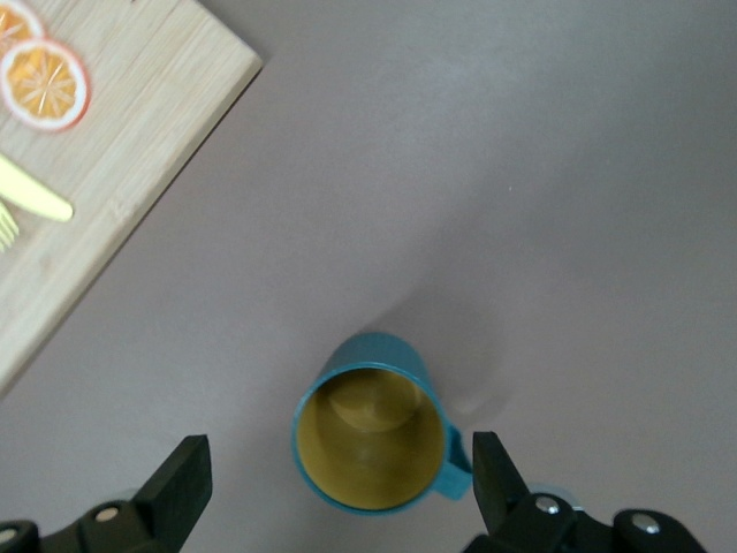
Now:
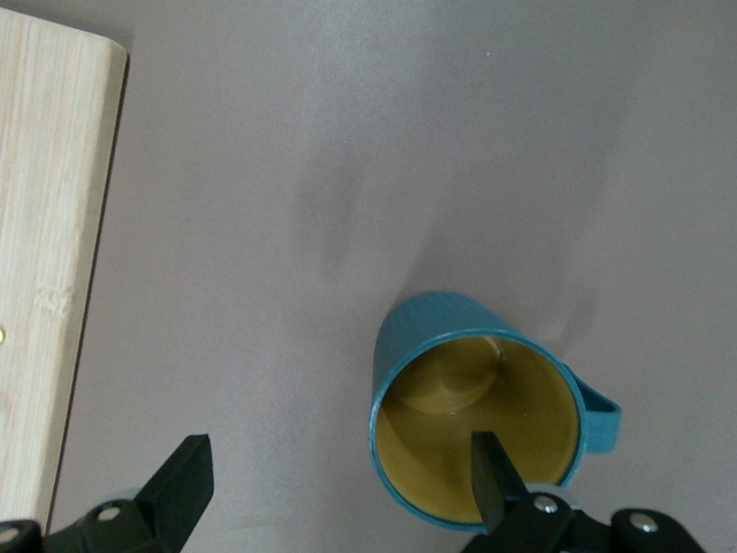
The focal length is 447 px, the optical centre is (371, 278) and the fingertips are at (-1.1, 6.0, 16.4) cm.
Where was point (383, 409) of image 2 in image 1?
[315, 400]
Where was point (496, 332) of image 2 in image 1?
[419, 383]
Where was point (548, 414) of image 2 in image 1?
[427, 457]
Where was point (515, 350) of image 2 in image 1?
[430, 405]
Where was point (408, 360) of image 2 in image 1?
[348, 368]
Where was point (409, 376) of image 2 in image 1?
[346, 386]
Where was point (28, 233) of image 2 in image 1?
[129, 153]
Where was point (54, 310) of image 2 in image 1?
[117, 215]
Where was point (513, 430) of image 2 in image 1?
[400, 460]
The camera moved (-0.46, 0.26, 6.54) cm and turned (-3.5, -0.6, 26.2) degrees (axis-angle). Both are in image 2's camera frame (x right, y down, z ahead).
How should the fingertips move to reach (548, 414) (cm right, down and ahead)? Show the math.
In image 1: (427, 457)
Lens distortion: small
With the camera's turn undone = (427, 457) rotated by (3.5, 0.6, -26.2) degrees = (496, 384)
Parallax in x = 496 − 548 = -52 px
Pixels from centre = 496 − 371 = 125 px
Depth = (focal length × move right − pixels from centre × move ahead) ÷ parallax = (447 × (-0.46) − 125 × 6.54) ÷ (-52) = (-205.62 − 817.5) ÷ (-52) = -1023.12 ÷ (-52) = 19.7 cm
Right of the camera = (x − centre x) × depth ÷ focal length = (548 − 371) × 19.7 ÷ 447 = 7.8 cm
Down from the camera = (y − centre y) × depth ÷ focal length = (414 − 278) × 19.7 ÷ 447 = 6.0 cm
Offset = (right, down, depth) − fingertips = (7.8, 6.0, 19.7) − (-1.1, 6.0, 16.4) = (8.9, 0.0, 3.3) cm
Between the fingers? no
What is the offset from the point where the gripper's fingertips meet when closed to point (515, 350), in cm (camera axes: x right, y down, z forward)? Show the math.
In image 1: (430, 405)
Lens distortion: small
With the camera's turn undone = (430, 405) rotated by (3.5, 0.6, -26.2) degrees = (477, 338)
Parallax in x = 477 − 515 = -38 px
Pixels from centre = 477 − 371 = 106 px
Depth = (focal length × move right − pixels from centre × move ahead) ÷ parallax = (447 × (-0.46) − 106 × 6.54) ÷ (-38) = (-205.62 − 693.24) ÷ (-38) = -898.86 ÷ (-38) = 23.7 cm
Right of the camera = (x − centre x) × depth ÷ focal length = (515 − 371) × 23.7 ÷ 447 = 7.6 cm
Down from the camera = (y − centre y) × depth ÷ focal length = (350 − 278) × 23.7 ÷ 447 = 3.8 cm
Offset = (right, down, depth) − fingertips = (7.6, 3.8, 23.7) − (-1.1, 6.0, 16.4) = (8.7, -2.2, 7.3) cm
Between the fingers? no
